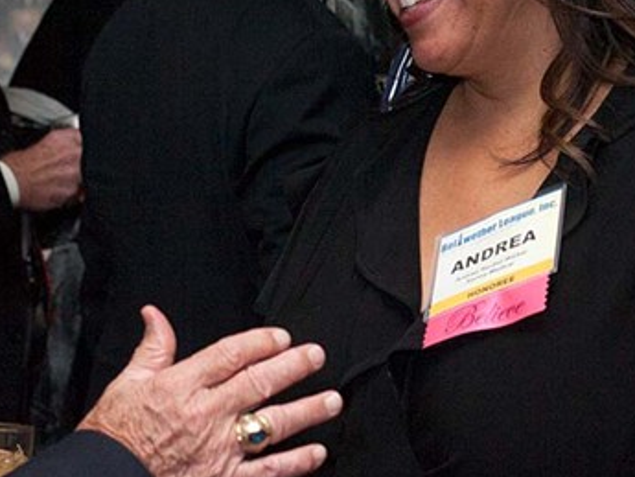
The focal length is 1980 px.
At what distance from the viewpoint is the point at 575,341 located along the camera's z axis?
1798 mm

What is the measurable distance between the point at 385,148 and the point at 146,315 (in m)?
0.59

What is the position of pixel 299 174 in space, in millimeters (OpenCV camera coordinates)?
(-23, -79, 2420)

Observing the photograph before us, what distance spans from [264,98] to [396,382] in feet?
3.27

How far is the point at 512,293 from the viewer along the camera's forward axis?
1.80 m

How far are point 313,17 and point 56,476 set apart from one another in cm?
154

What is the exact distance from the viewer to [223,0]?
2.96 meters

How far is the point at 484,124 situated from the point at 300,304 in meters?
0.27

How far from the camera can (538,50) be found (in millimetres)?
1975

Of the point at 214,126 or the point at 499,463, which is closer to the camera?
the point at 499,463

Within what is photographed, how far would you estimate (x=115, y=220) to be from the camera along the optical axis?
3018 millimetres

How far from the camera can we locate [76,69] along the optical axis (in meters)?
4.34

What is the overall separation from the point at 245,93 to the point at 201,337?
37 cm

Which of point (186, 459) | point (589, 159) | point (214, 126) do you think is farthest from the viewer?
point (214, 126)

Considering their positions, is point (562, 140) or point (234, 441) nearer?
point (234, 441)

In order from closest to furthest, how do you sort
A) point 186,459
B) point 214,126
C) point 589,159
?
point 186,459
point 589,159
point 214,126

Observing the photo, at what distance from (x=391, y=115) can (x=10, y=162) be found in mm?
1357

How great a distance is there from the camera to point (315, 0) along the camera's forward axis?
3.01m

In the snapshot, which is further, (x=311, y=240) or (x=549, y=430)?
(x=311, y=240)

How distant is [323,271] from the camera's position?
2.07 m

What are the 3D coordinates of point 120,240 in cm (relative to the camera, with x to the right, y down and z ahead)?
(-30, 0, 301)

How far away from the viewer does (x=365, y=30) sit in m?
3.47

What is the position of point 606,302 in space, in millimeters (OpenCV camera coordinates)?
(259, 58, 1799)
